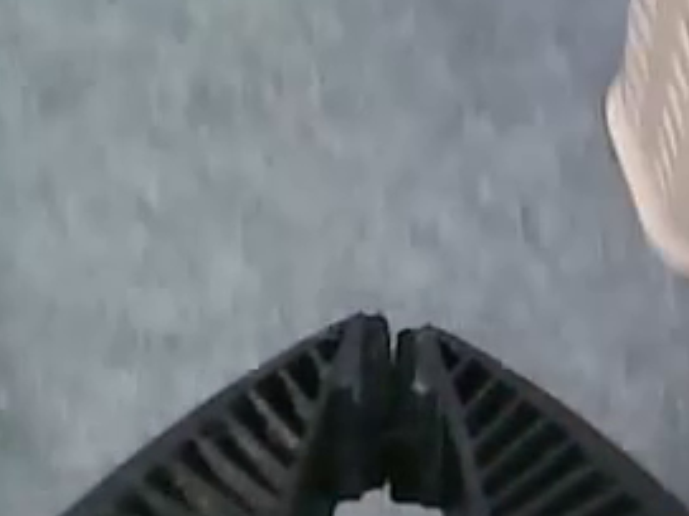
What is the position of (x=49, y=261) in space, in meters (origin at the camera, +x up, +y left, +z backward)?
(-0.001, 0.090, -0.368)

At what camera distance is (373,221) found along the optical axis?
0.354 m

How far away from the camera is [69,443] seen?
0.346 meters

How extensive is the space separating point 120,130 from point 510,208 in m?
0.130

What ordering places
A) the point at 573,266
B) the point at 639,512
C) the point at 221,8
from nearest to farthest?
the point at 639,512
the point at 573,266
the point at 221,8

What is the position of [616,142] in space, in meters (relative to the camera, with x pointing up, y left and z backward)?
(0.035, -0.084, -0.346)

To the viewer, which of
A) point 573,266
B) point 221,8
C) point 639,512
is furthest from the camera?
point 221,8

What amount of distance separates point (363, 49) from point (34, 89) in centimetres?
11.0

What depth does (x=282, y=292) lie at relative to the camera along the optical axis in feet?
1.152

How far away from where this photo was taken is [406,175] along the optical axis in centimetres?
35.8

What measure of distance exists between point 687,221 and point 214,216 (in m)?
0.146

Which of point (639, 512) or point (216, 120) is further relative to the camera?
point (216, 120)

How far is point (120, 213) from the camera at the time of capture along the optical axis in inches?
14.57

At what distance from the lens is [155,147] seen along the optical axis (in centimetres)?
37.7

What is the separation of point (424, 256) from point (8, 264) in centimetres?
12.9

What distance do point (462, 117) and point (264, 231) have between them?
72 mm

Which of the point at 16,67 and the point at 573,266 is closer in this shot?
the point at 573,266

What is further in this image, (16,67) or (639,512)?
(16,67)

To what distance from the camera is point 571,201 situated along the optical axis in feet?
1.131

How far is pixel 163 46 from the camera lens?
1.282 ft

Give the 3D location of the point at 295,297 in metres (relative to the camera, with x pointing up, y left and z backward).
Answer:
(-0.012, 0.015, -0.350)

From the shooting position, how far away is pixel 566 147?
0.352 m

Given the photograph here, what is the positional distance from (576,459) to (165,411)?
0.830 feet
